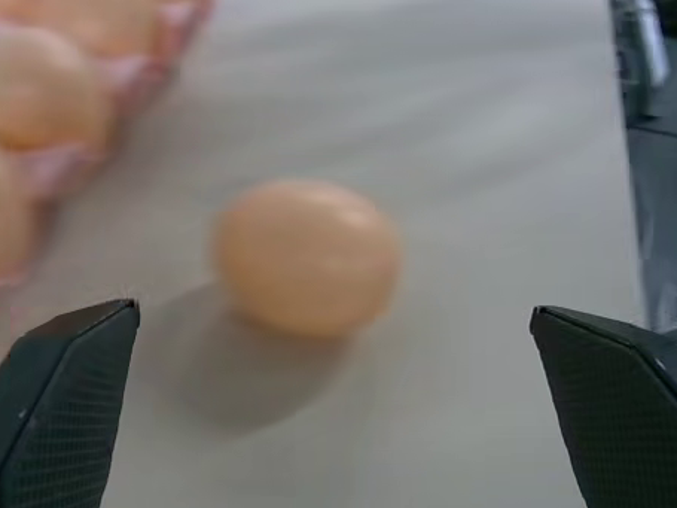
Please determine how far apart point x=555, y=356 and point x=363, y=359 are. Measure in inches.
2.6
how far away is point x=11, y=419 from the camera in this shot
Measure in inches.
2.3
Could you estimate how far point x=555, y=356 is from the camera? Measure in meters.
0.097
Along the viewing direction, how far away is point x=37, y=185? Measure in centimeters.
15.8
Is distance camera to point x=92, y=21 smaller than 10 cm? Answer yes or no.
No.
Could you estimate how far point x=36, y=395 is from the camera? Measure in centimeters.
6.1
